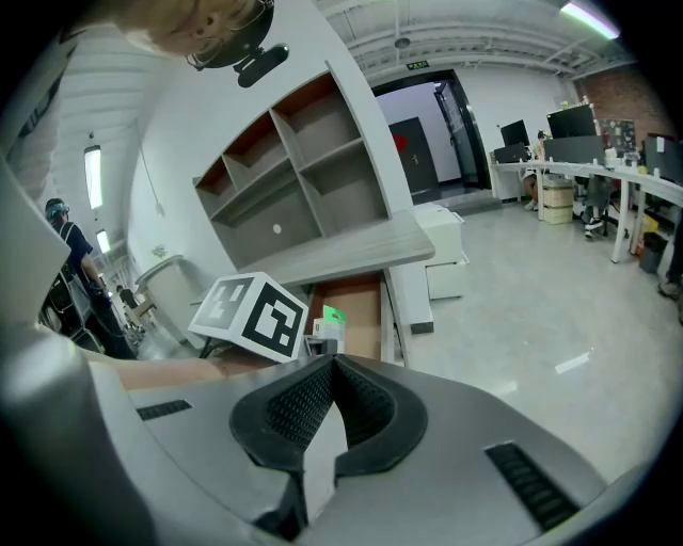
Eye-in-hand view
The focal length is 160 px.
Of the surface at (195,250) and the surface at (375,215), nearest the camera position is the surface at (375,215).
Measured from the camera, the surface at (298,128) is 51.6 cm away.
From the camera's viewpoint, the closer of the surface at (426,212) and the surface at (282,229) is the surface at (282,229).
The camera is separated from the surface at (442,176) by 297.4 cm.
From the viewpoint of this photo, the surface at (298,336) is 14.5 cm away.
The Euclidean distance from the surface at (426,212) to the surface at (298,128) measures 103.2 cm.
